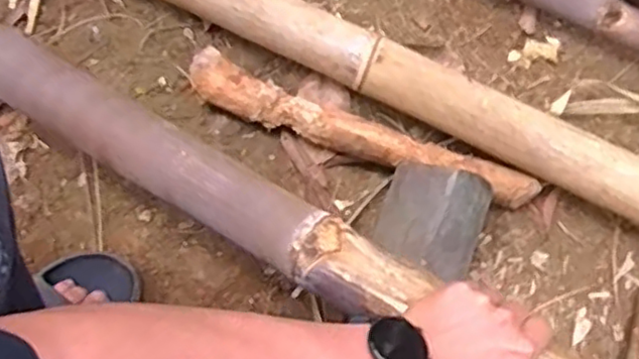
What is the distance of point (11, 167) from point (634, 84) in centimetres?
70.7

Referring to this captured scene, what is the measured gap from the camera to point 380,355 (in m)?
0.452

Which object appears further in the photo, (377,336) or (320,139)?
(320,139)

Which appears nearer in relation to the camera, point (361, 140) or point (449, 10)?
point (361, 140)

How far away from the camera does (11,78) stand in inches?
24.65

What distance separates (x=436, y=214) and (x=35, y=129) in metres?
0.450

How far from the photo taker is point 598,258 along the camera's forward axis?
726 millimetres

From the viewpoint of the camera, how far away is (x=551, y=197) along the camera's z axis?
736 mm

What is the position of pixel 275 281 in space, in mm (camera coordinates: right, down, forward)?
(-47, 109, 712)

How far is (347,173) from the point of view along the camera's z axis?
29.26 inches

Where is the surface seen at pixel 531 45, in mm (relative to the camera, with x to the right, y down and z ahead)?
(245, -154, 772)

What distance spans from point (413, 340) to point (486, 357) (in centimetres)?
5.5

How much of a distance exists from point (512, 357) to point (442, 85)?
31.7 cm

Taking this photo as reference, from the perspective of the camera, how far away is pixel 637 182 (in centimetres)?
67.3

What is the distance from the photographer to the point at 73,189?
724 millimetres

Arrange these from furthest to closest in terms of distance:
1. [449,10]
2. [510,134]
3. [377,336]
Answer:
[449,10]
[510,134]
[377,336]

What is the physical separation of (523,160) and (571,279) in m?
0.146

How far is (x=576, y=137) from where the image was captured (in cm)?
68.1

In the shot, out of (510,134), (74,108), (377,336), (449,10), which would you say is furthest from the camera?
(449,10)

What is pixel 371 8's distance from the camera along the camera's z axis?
78.1cm

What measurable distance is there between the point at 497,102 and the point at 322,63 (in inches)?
7.39

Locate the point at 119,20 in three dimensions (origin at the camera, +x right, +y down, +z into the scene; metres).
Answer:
(-0.233, -0.185, 0.777)

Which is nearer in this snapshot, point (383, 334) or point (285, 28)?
point (383, 334)
